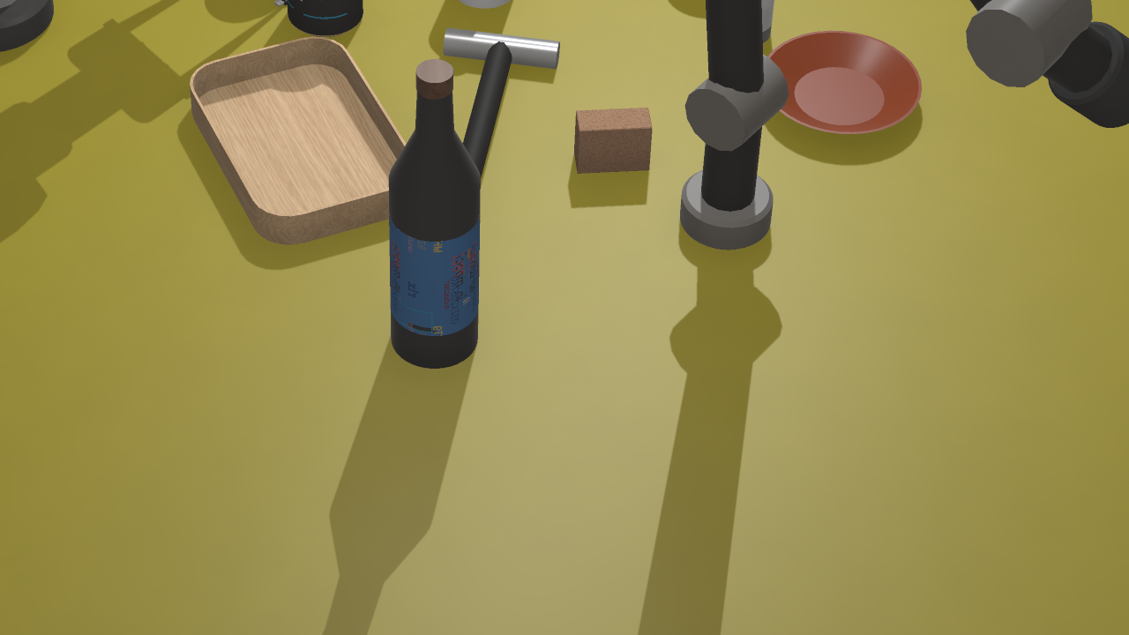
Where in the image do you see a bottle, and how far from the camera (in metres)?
(434, 233), 2.314 metres

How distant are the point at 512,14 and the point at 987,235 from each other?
534 mm

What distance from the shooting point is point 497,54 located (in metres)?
2.69

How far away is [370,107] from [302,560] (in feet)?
1.79

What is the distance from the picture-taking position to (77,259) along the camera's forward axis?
8.230 ft

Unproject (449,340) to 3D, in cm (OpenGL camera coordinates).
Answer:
(-9.9, -2.0, -240.6)

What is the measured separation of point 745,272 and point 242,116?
19.90 inches

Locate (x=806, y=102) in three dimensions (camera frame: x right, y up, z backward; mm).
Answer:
(232, 206, -2691)

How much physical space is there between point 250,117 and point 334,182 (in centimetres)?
12.2

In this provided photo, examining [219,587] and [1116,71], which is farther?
[219,587]

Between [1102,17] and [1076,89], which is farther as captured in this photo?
[1102,17]

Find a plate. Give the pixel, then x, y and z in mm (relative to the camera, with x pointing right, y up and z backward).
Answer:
[846,82], at (272, 227, -2714)

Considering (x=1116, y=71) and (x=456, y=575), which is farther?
(x=456, y=575)

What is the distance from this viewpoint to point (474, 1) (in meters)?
2.78

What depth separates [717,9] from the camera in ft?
7.83

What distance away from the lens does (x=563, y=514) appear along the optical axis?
2.31 metres

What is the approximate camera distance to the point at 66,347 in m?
2.43

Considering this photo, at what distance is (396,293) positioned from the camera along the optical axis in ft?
7.83

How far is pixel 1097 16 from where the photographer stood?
9.210 ft
